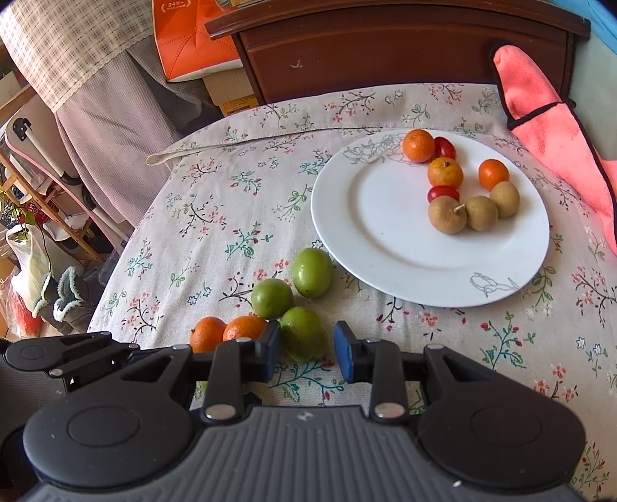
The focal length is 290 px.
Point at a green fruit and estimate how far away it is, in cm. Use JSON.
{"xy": [311, 272], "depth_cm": 18.5}
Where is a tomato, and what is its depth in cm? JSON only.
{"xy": [435, 192], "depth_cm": 20.3}
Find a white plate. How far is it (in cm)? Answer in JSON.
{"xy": [369, 204], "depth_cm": 23.0}
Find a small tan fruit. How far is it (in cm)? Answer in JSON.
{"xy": [506, 197], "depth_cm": 17.8}
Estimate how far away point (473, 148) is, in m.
0.237
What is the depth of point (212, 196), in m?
0.301
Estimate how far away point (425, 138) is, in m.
0.227
